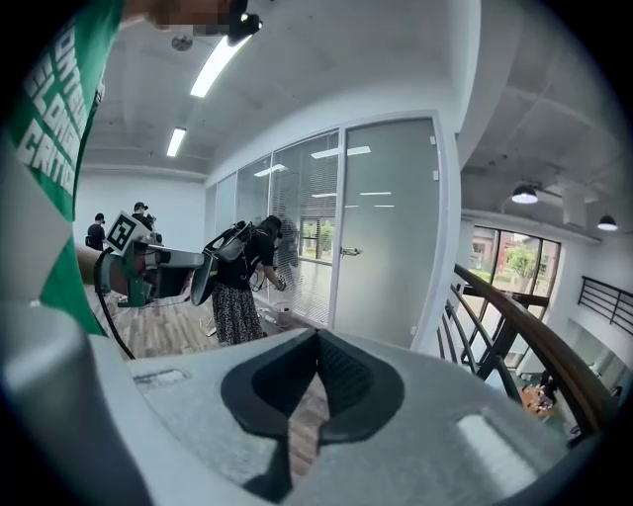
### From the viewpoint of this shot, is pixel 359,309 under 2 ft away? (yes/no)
no

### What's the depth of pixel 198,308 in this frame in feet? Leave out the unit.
5.9

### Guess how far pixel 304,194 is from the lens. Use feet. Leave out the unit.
5.5

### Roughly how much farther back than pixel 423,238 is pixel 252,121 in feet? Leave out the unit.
3.5

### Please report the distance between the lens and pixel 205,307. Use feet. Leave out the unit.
6.1

